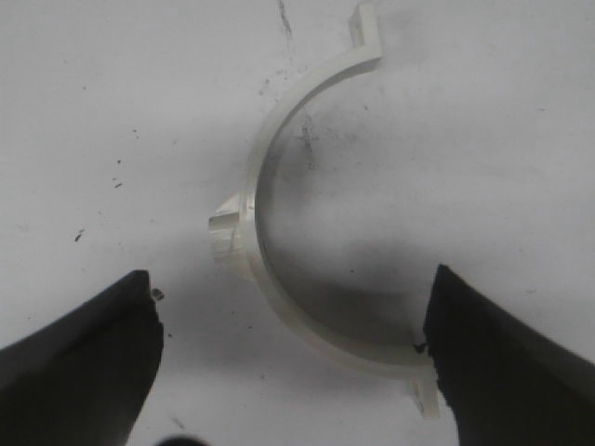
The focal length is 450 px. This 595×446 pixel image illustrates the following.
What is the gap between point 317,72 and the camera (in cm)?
18.3

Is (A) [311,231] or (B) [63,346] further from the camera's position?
(A) [311,231]

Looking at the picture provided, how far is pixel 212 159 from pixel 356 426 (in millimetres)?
122

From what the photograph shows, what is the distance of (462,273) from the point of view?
0.608 feet

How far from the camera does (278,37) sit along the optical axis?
18.3 cm

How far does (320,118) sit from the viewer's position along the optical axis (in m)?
0.183

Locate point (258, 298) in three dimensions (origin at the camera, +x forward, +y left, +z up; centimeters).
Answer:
(18.3, 1.6, -3.9)

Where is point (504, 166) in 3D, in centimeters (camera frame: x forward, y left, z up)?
(18.5, -8.3, 1.4)

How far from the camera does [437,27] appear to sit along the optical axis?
18.4 cm

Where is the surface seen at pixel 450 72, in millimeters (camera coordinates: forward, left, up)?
(185, -61, 52)

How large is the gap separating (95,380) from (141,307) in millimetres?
22

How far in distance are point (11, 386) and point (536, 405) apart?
3.20 inches

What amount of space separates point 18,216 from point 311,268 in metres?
0.117

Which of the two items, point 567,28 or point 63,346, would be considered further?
point 567,28

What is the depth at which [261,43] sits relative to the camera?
0.598 ft

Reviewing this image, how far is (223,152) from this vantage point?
0.598ft

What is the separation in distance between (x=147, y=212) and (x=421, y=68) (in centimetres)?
12.4

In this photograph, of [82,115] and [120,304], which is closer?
[120,304]

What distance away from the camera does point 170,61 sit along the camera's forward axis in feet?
0.595

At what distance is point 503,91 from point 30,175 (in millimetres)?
191

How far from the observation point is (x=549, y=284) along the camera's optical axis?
0.186 meters
